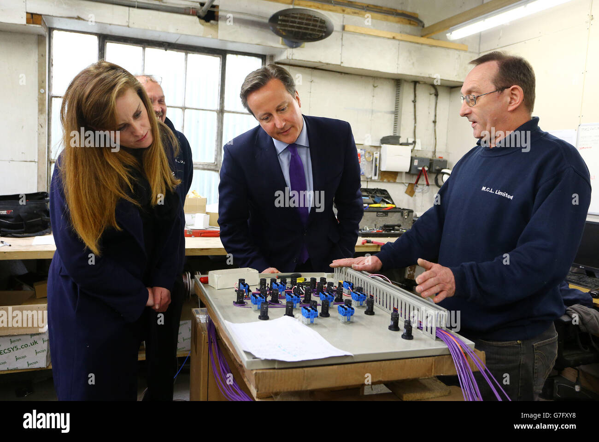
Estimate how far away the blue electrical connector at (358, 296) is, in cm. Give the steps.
Opposite edges: (358, 286), (358, 306)
Physical span: about 6.1 cm
Apparent span = 306 - 286 = 20 px
Focal length: about 450 px
Depth = focal length * physical span / apparent span = 450 * 6.1 / 20 = 137.2 cm
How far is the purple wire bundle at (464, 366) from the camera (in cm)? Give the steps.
Opposite edges: (443, 329), (499, 401)
Physical span: about 21.5 cm
Apparent span = sqrt((499 - 443)^2 + (401 - 329)^2) = 91 px
Depth = focal length * physical span / apparent span = 450 * 21.5 / 91 = 106.3 cm
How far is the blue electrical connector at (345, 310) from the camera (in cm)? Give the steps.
Opposite edges: (346, 299), (346, 322)
Physical span: about 6.4 cm
Apparent span = 322 - 299 = 23 px
Depth = focal length * physical span / apparent span = 450 * 6.4 / 23 = 125.2 cm
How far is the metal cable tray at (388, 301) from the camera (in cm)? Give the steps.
Opposite edges: (340, 268), (444, 327)
Physical span: about 34.4 cm
Apparent span = sqrt((444 - 340)^2 + (327 - 268)^2) = 120 px
Depth = focal length * physical span / apparent span = 450 * 34.4 / 120 = 129.0 cm
